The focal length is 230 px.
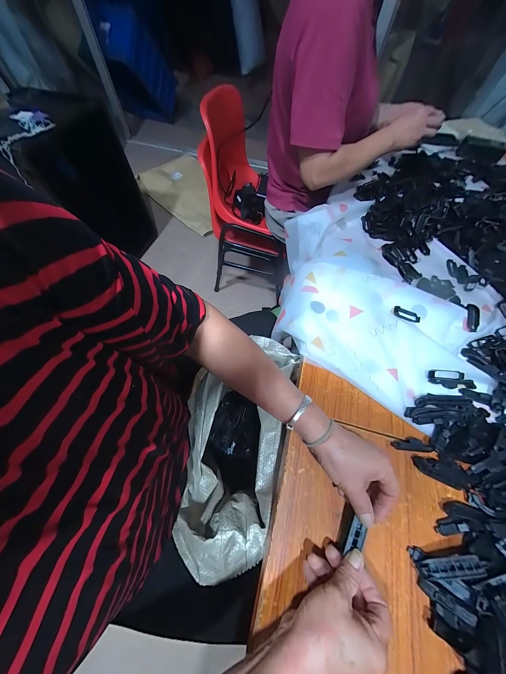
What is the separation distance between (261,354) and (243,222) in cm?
71.0

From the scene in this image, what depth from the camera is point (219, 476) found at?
43.9 centimetres

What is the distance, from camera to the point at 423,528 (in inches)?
12.20

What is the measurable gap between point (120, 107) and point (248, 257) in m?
1.831

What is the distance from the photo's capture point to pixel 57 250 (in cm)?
15.8

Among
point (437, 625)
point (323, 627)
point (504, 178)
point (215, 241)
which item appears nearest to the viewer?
point (323, 627)

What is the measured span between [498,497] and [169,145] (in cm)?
229.8

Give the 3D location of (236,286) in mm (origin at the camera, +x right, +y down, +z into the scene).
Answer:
(-90, -277, 1242)

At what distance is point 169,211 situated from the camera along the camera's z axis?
1.391m

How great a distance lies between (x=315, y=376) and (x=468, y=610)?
0.312 metres

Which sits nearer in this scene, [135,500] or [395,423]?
[135,500]

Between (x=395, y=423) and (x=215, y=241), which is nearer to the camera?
(x=395, y=423)

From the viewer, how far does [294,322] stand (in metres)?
0.451

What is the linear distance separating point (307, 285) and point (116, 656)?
653mm

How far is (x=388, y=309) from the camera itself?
440mm

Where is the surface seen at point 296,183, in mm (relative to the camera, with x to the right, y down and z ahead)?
(123, -438, 645)

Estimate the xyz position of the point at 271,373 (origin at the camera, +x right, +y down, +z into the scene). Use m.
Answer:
(0.024, 0.047, 0.290)

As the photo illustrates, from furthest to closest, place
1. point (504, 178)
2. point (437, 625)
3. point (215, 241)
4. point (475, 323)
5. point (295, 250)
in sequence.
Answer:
point (215, 241) → point (504, 178) → point (295, 250) → point (475, 323) → point (437, 625)

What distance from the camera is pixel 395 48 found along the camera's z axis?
3.565 feet

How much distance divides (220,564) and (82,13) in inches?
104.38

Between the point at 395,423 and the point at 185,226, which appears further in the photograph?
the point at 185,226

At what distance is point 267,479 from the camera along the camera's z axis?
38.9 centimetres

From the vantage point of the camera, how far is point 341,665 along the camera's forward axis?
0.196 metres
